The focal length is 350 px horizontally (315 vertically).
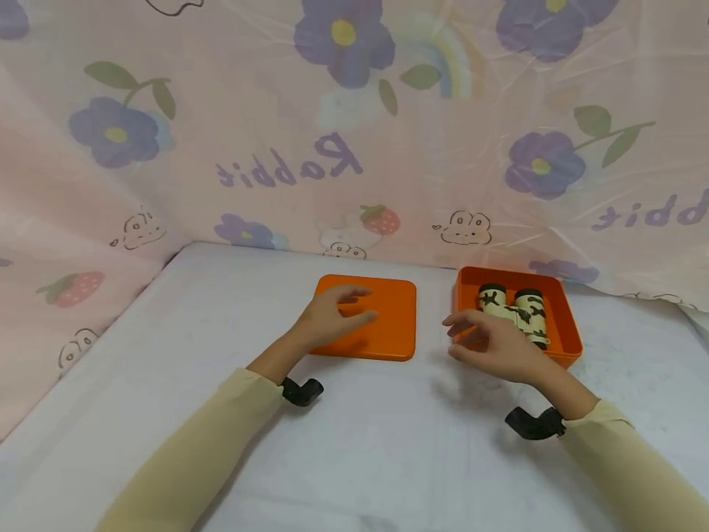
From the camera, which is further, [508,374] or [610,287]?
[610,287]

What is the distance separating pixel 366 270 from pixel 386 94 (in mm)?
373

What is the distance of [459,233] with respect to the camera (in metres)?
0.600

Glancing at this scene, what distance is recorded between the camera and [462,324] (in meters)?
0.455

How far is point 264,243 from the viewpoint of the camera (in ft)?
2.401

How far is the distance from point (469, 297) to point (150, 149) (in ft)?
1.915

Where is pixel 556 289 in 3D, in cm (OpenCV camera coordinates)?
(35.3, 4.6, 57.0)

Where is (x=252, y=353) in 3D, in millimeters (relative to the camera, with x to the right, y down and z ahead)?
(-154, 148, 548)

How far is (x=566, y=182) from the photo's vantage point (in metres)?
0.455

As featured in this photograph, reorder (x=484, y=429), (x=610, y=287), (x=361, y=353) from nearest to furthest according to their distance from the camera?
(x=484, y=429), (x=361, y=353), (x=610, y=287)

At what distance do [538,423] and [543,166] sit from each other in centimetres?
36.4

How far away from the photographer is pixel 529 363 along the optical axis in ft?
1.172

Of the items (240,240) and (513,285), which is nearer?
(513,285)

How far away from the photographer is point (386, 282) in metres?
0.638

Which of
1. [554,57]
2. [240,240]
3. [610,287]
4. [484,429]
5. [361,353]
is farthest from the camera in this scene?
[240,240]

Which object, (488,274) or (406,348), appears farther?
(488,274)

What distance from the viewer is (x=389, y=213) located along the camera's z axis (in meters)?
0.599

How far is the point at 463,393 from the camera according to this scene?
1.602 ft

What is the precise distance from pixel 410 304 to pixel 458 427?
8.88 inches

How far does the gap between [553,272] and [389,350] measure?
1.187 feet

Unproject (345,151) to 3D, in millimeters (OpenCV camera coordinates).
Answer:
(-13, -186, 510)

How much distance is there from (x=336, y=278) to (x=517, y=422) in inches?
15.72

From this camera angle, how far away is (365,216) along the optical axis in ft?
2.013
